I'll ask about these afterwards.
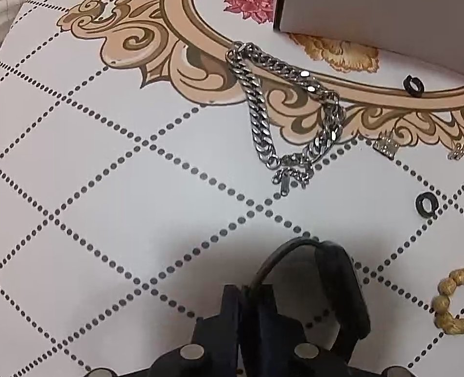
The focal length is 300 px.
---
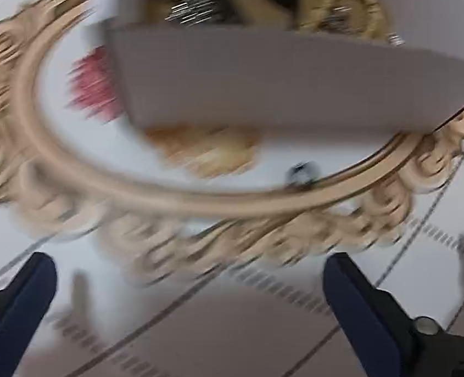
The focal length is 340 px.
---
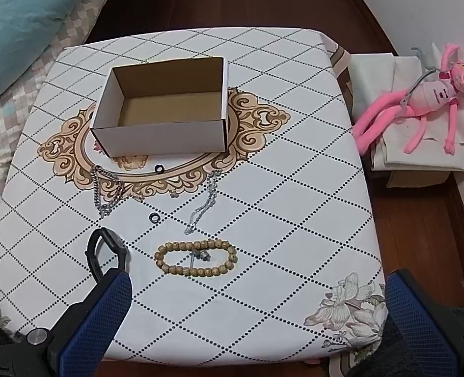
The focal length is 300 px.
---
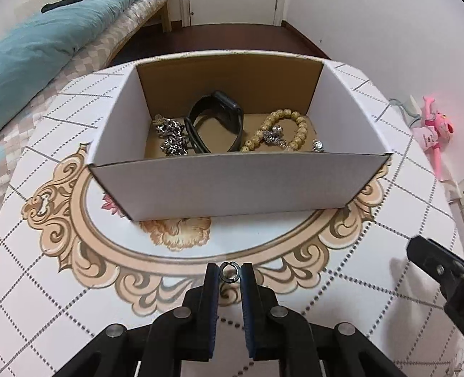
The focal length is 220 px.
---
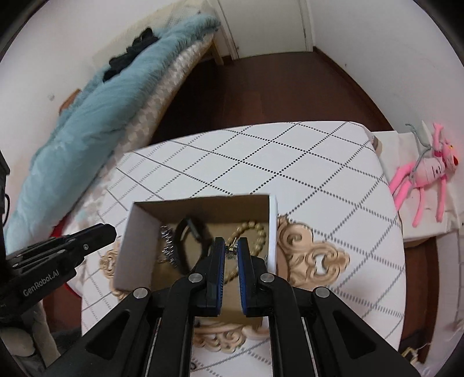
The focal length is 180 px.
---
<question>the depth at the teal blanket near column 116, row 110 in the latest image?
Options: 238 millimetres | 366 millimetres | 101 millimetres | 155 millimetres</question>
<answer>366 millimetres</answer>
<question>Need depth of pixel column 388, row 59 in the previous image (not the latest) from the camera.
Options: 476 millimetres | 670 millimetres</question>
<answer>670 millimetres</answer>
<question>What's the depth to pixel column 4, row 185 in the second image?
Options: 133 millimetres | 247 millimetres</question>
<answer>133 millimetres</answer>
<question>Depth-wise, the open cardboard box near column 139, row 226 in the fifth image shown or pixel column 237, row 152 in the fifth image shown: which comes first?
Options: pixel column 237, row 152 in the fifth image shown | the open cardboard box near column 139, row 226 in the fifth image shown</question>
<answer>the open cardboard box near column 139, row 226 in the fifth image shown</answer>
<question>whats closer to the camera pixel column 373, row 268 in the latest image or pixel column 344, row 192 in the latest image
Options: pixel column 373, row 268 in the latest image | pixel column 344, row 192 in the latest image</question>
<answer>pixel column 373, row 268 in the latest image</answer>
